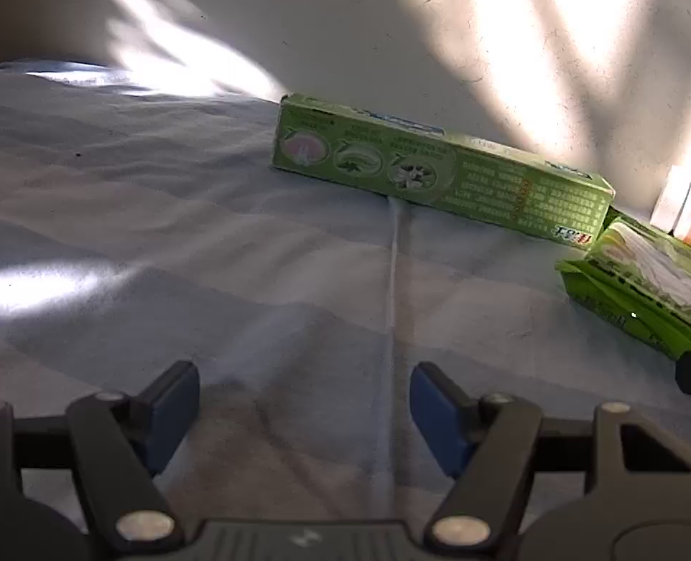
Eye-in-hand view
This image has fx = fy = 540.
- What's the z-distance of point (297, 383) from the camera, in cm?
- about 17.2 cm
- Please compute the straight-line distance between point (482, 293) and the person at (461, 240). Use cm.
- not in frame
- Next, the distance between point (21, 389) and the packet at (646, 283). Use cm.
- about 26.1 cm
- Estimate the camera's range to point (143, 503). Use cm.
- about 6.5 cm
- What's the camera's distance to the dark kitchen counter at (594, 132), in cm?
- dark kitchen counter not found
